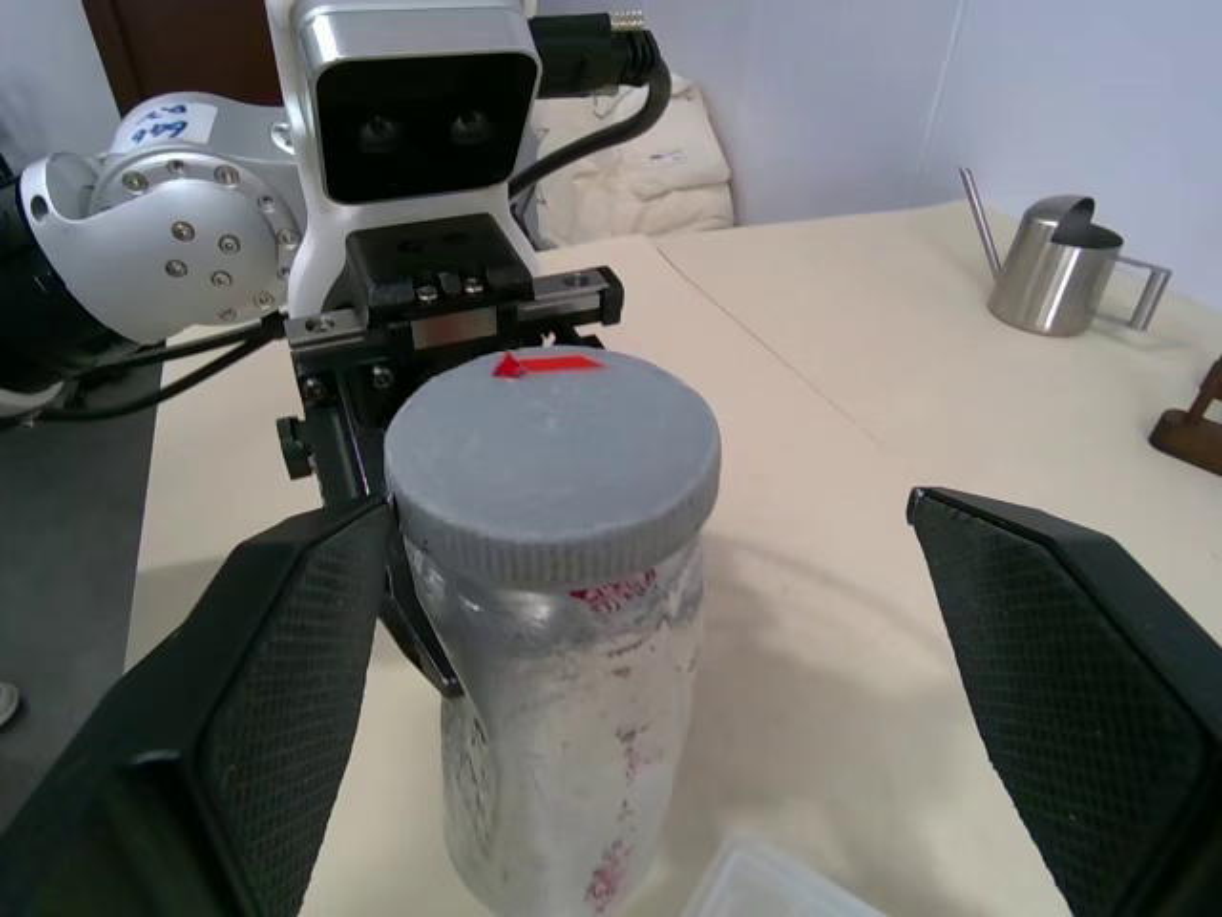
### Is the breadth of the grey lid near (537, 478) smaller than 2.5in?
yes

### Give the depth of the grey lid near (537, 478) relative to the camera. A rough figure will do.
4in

